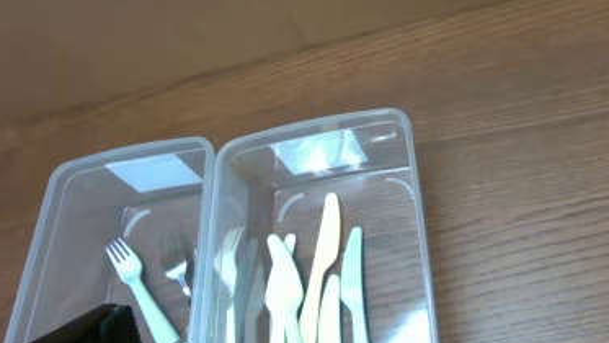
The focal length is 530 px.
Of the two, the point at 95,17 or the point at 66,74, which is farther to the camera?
the point at 66,74

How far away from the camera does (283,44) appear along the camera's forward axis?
0.657 meters

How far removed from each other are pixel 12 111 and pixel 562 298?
74.3cm

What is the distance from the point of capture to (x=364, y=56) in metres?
0.621

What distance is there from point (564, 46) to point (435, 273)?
278 millimetres

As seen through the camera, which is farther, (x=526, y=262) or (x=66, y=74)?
(x=66, y=74)

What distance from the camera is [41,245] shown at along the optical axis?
0.552m

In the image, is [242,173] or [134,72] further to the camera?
[134,72]

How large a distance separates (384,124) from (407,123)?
30 millimetres

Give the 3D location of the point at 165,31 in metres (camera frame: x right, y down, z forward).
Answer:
(-0.159, -0.164, 0.636)

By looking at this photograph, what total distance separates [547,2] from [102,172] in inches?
20.39

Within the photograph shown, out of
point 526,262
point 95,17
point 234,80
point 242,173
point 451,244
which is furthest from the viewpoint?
point 234,80

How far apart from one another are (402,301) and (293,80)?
299 mm

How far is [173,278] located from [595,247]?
16.54 inches

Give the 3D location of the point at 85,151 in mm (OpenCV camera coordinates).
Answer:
(-278, -28, 731)

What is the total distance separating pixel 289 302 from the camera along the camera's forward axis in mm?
516

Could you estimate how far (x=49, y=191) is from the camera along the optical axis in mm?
572

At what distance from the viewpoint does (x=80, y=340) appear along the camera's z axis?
8.7cm

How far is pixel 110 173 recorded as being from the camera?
23.34 inches

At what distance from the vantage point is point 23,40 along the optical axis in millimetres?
655

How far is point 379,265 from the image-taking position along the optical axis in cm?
50.6

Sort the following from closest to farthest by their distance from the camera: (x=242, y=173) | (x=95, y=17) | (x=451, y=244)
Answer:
(x=451, y=244), (x=242, y=173), (x=95, y=17)

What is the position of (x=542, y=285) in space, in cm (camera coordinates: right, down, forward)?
(20.7, 9.9, 44.2)
